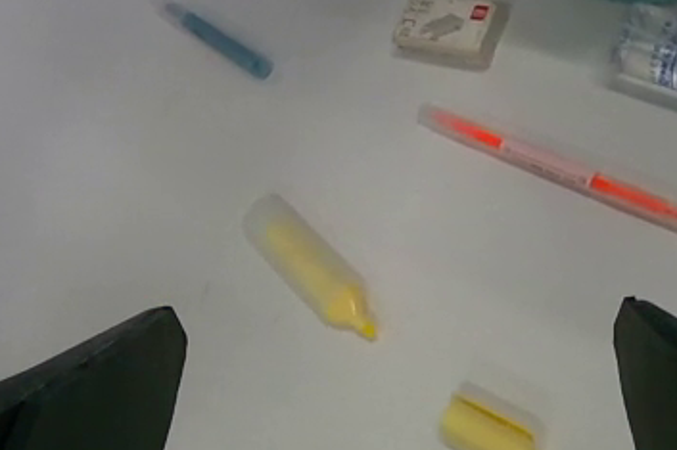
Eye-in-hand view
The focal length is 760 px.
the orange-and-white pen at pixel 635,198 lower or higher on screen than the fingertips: higher
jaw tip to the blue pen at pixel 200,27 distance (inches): 15.0
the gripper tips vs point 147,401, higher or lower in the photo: higher
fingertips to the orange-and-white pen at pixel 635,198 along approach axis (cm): 13.8
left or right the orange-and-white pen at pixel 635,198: right
